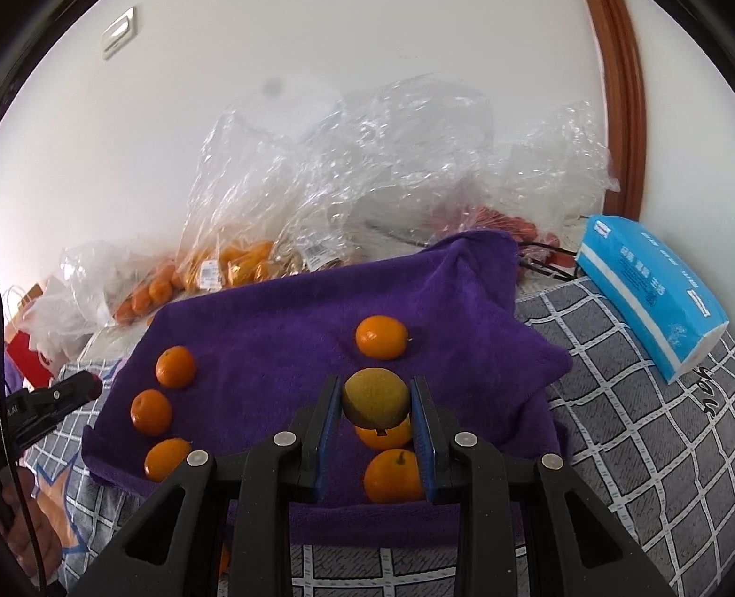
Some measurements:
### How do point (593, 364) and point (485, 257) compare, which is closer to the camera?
Point (593, 364), by the look of it.

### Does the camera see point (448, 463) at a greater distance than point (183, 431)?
No

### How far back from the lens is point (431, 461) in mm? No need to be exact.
Close to 67 mm.

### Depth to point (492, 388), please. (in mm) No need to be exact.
I'd say 156 mm.

